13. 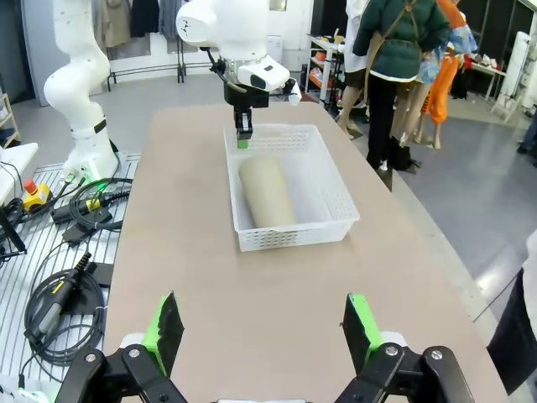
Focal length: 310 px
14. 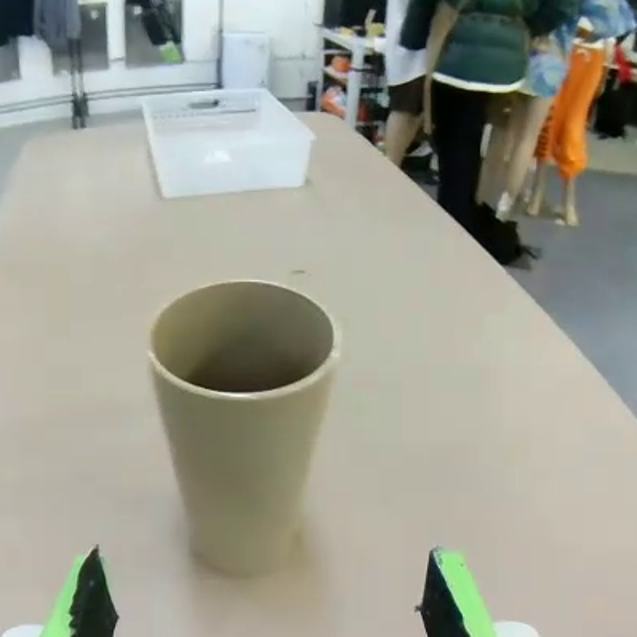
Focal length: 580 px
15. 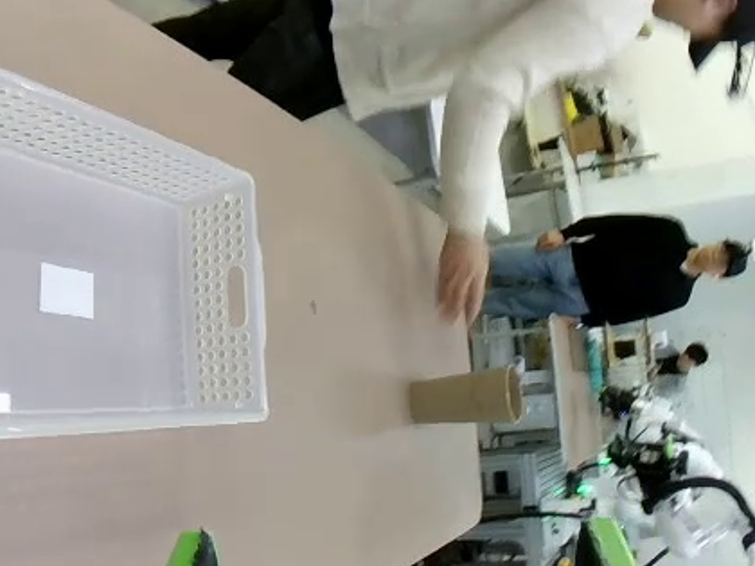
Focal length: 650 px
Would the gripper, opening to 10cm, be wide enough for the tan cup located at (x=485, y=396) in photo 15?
Yep
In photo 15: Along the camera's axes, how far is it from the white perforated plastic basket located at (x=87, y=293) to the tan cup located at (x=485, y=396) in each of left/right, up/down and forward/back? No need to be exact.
37cm right, then 12cm down, then 48cm forward
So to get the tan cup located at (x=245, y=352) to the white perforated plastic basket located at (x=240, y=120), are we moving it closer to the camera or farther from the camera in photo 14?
Farther
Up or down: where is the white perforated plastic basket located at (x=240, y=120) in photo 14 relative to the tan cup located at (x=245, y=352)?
Up
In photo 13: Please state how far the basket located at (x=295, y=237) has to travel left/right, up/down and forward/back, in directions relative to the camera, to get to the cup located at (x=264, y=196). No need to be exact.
5cm left, then 7cm up, then 0cm forward
